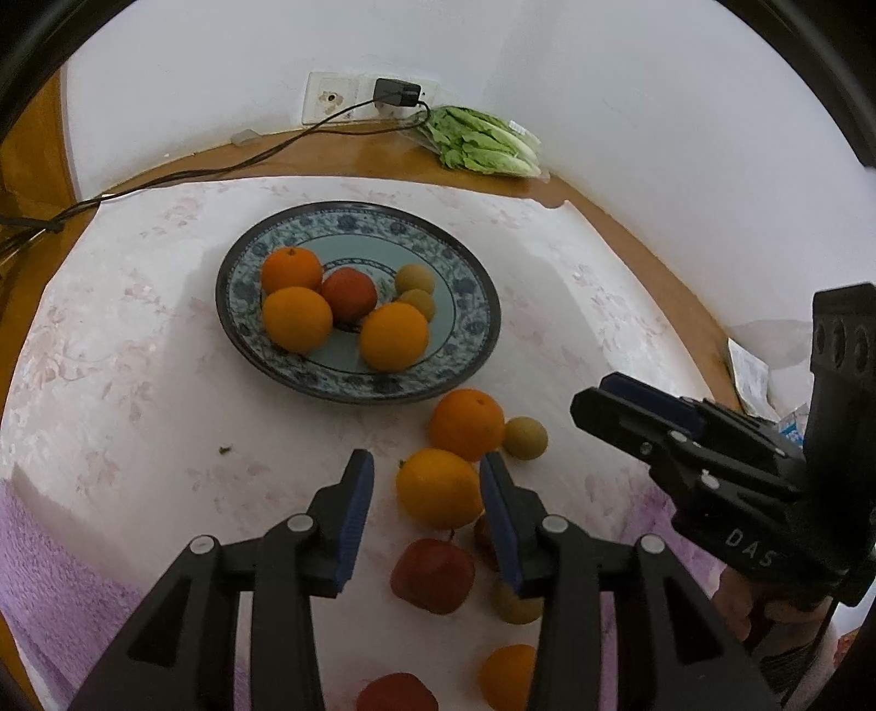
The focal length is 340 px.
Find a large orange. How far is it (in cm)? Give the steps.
Pixel: (466, 425)
Edges: (435, 409), (503, 438)
Apparent span = √((503 - 435)² + (438 - 409)²) = 74 px
Real span ≈ 3.4 cm
Distance = focal length · real span / apparent span = 340 · 3.4 / 74 = 15.6 cm
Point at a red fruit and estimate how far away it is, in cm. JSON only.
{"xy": [433, 576], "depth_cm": 10.6}
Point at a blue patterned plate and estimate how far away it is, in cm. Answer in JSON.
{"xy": [369, 238], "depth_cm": 23.6}
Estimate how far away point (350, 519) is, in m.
0.081
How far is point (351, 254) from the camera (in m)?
0.221
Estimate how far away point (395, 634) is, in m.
0.110
